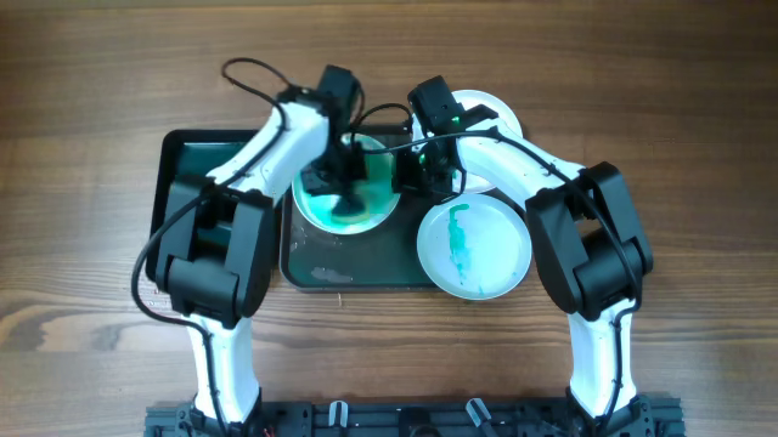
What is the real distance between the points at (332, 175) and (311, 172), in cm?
5.0
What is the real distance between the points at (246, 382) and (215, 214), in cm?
23.4
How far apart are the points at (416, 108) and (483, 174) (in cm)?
17.9
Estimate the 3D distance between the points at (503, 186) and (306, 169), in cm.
33.8
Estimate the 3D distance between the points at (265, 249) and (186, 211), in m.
0.078
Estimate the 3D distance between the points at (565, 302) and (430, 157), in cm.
34.0
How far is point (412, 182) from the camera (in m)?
0.846
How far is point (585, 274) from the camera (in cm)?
52.3
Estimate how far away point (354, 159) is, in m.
0.840
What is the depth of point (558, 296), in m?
0.555
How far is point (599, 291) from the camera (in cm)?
52.9
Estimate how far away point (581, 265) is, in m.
0.526
